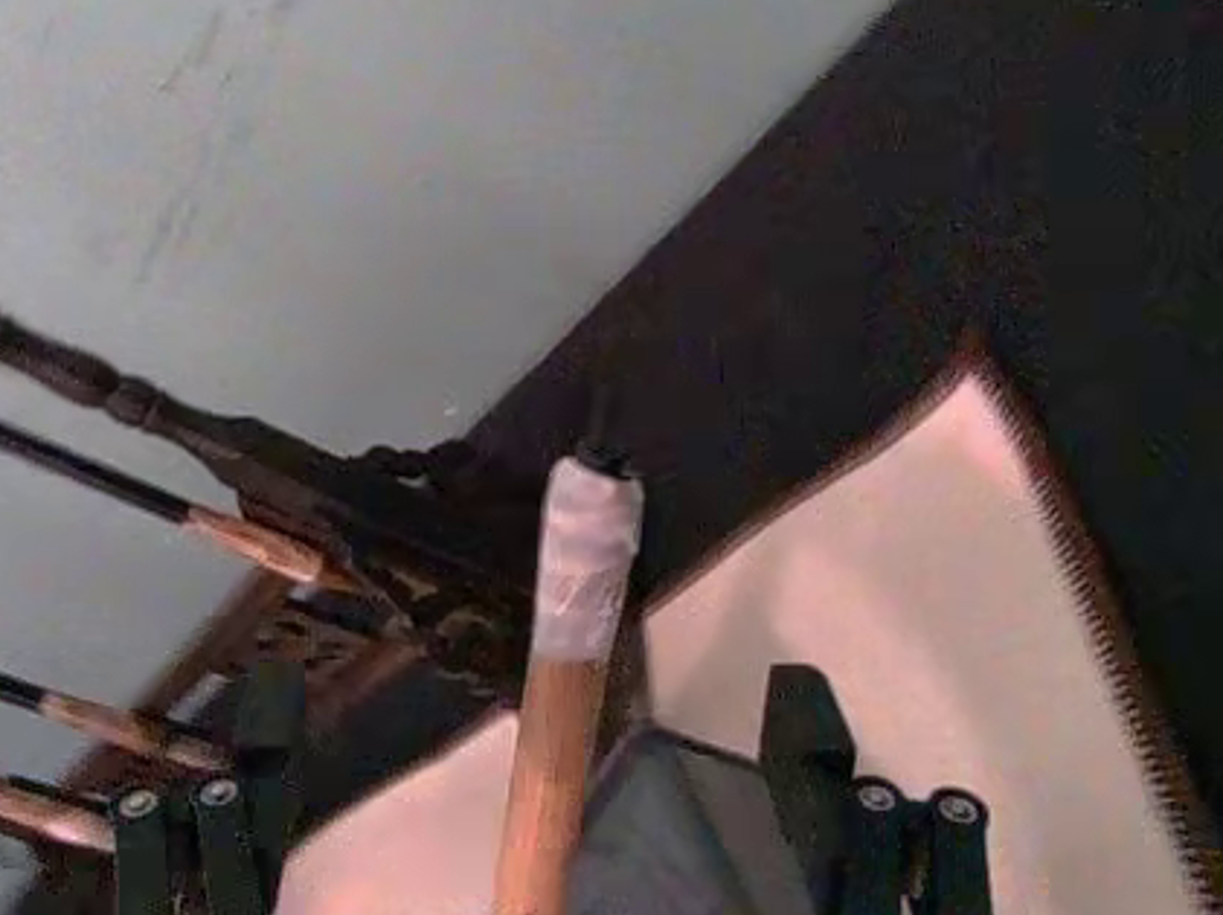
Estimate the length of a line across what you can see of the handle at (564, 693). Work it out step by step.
True size ~ 1.3 cm
Edge pixels: (523, 688), (603, 699)
Size in the image = sqrt((603 - 523)**2 + (699 - 688)**2) = 81 px
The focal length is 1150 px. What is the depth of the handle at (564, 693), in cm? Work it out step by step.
Depth = focal length * true size / size in the image = 1150 * 1.3 / 81 = 18.5 cm
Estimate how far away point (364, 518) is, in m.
0.299
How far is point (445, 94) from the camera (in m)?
0.406
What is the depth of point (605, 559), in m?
0.174
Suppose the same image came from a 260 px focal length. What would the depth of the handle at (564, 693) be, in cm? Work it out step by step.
Depth = focal length * true size / size in the image = 260 * 1.3 / 81 = 4.2 cm
